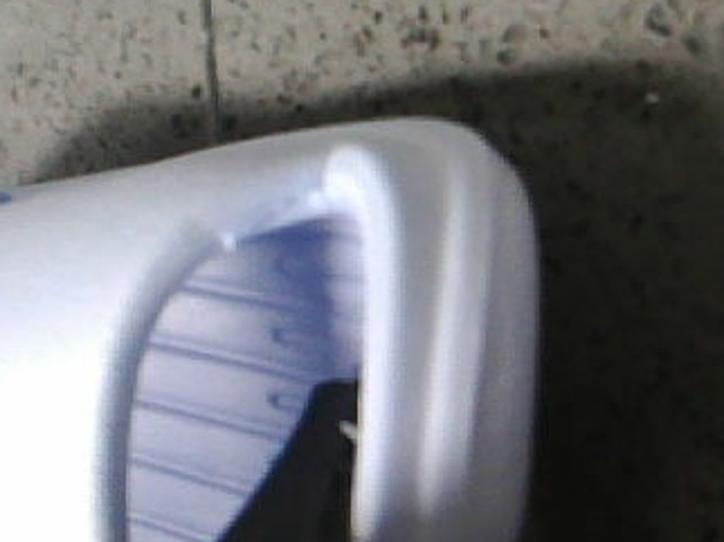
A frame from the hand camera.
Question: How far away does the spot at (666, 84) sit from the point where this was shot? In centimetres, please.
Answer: 11.8 cm.

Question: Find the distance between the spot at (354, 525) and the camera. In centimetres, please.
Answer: 8.8 cm.

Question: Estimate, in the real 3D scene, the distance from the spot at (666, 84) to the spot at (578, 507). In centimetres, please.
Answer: 5.2 cm.

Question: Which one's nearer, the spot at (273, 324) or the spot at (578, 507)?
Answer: The spot at (578, 507).

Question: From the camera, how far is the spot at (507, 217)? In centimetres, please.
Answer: 9.5 cm.

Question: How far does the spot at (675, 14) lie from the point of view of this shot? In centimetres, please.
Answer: 11.7 cm.

